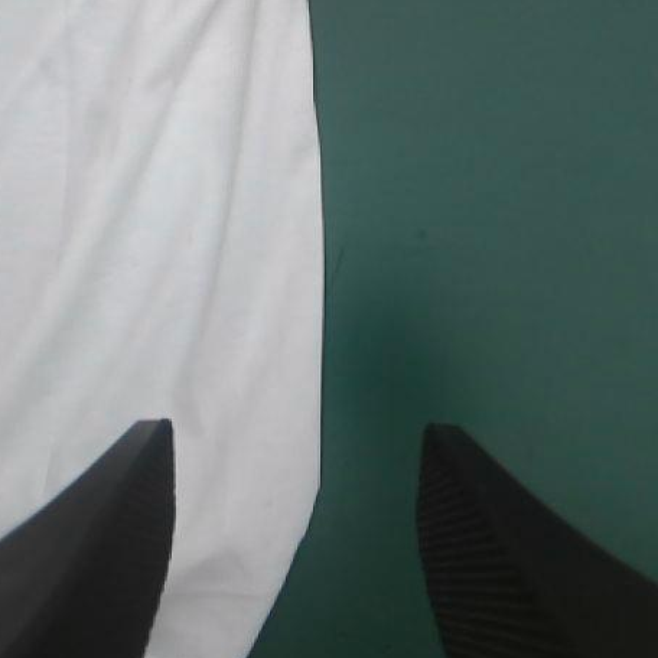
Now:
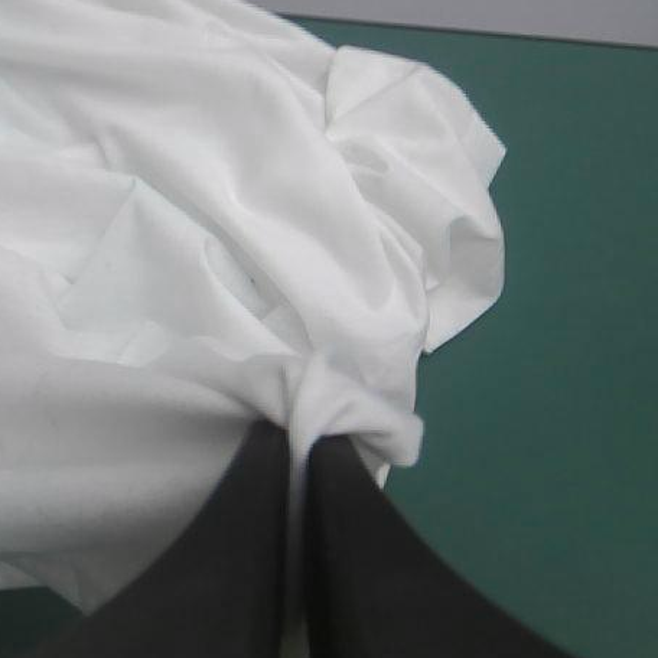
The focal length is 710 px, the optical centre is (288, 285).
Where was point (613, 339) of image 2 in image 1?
out of view
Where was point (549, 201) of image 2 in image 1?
out of view
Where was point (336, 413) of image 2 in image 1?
moved
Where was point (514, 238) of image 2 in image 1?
out of view
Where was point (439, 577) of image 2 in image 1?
on the gripper
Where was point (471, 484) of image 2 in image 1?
out of view
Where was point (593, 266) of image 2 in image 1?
out of view
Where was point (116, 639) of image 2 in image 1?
on the gripper
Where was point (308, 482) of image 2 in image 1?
on the gripper
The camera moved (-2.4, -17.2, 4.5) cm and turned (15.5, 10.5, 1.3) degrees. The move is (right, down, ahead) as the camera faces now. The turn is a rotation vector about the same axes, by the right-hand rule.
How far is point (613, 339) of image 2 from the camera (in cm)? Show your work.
In image 1: out of view, so can't triangulate
Depth by eye ≈ 33.0 cm
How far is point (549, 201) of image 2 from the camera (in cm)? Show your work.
In image 1: out of view, so can't triangulate
Depth by eye ≈ 35.1 cm
